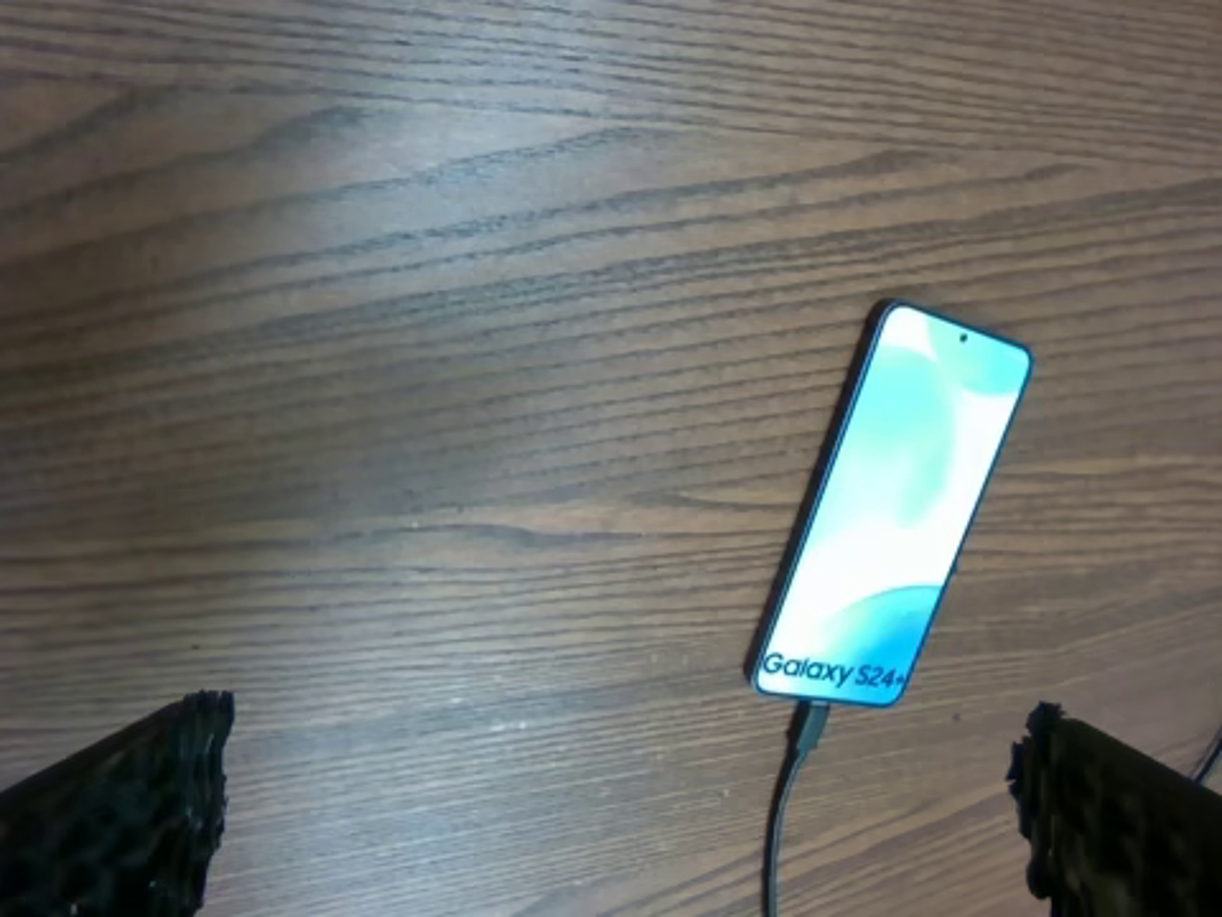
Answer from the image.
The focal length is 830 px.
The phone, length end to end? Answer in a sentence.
The physical length of the phone comes to roughly 0.155m.
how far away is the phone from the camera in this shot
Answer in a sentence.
In this image, the depth of the phone is roughly 0.308m.
